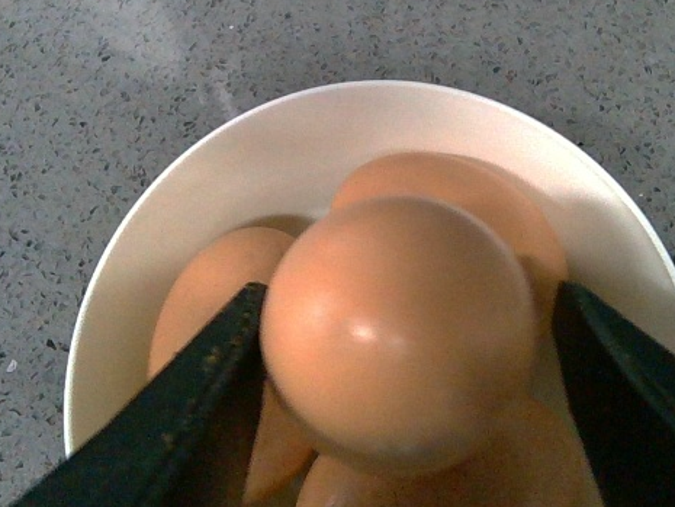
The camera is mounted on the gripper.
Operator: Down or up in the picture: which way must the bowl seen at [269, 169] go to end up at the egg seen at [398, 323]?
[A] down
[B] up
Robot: A
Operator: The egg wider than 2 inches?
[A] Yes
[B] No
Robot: B
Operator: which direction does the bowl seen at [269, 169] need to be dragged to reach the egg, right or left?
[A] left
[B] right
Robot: B
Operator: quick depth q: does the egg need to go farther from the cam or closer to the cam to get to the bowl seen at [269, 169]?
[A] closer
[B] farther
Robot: B
